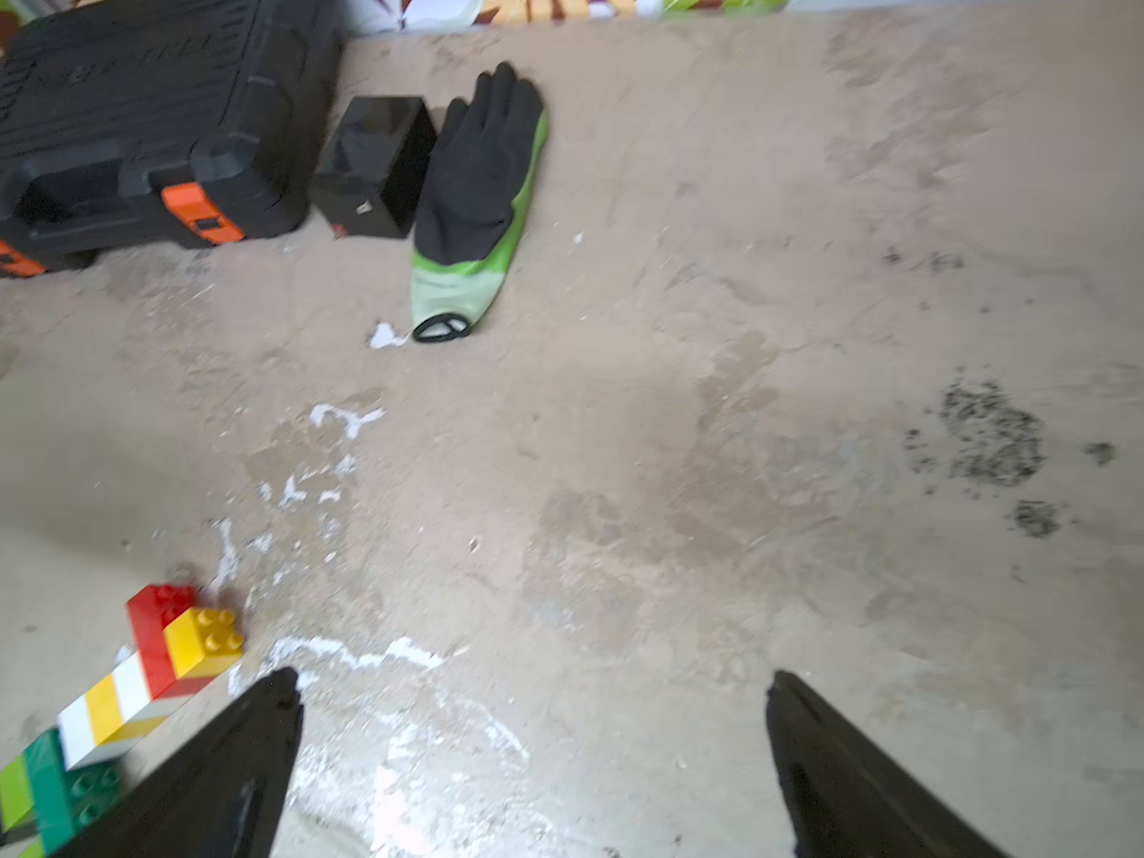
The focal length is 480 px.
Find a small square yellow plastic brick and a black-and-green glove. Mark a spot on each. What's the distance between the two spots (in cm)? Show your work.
Small square yellow plastic brick: at (204, 641), depth ≈ 29.3 cm
Black-and-green glove: at (476, 191), depth ≈ 37.8 cm
Gap across the image ≈ 33.2 cm
Depth gap = 37.8 − 29.3 = 8.5 cm
Straight-line distance = √(gap across the image² + depth gap²) = √(33.2² + 8.5²) = 34.3 cm
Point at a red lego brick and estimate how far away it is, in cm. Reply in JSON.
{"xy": [156, 605], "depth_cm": 30.5}
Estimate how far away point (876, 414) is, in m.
0.280
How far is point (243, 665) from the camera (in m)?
0.312
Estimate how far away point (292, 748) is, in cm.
9.9
